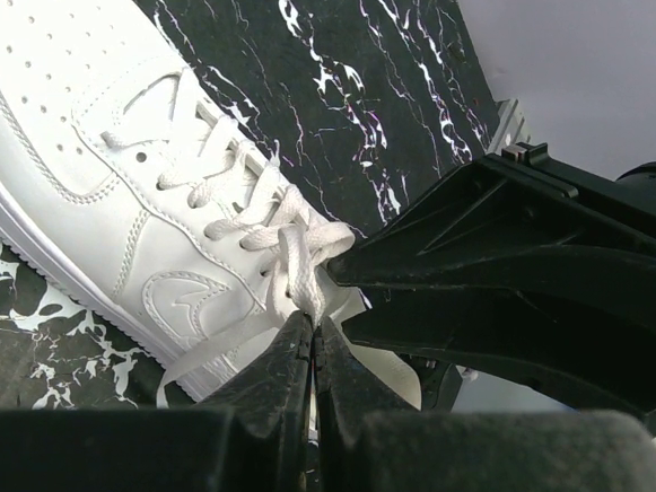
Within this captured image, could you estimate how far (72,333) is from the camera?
23.0 cm

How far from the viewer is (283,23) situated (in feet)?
1.11

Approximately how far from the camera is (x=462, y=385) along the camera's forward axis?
20.69 inches

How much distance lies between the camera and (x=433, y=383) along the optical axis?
0.47 meters

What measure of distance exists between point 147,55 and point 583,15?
1.645 ft

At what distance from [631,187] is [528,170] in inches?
1.51

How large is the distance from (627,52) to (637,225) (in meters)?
0.47

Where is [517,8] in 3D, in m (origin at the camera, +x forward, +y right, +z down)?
(0.542, 0.208, -0.260)

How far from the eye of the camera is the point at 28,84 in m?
0.17

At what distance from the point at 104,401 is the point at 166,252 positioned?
0.10 meters

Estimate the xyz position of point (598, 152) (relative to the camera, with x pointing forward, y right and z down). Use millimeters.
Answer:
(636, 350, -120)

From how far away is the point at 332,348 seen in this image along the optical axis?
0.11 meters

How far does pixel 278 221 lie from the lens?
201 millimetres

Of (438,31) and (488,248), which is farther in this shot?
(438,31)

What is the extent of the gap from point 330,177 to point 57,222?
0.709ft

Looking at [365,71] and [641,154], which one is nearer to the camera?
[365,71]

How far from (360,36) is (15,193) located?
0.30 metres

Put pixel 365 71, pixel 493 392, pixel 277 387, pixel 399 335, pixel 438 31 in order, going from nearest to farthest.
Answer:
pixel 277 387, pixel 399 335, pixel 365 71, pixel 438 31, pixel 493 392

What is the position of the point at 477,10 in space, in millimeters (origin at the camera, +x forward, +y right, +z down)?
(553, 167, -263)

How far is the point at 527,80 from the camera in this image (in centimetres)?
60.6

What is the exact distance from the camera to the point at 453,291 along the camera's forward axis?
0.22 meters

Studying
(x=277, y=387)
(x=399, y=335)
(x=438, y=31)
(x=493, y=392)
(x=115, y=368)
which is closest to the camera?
(x=277, y=387)
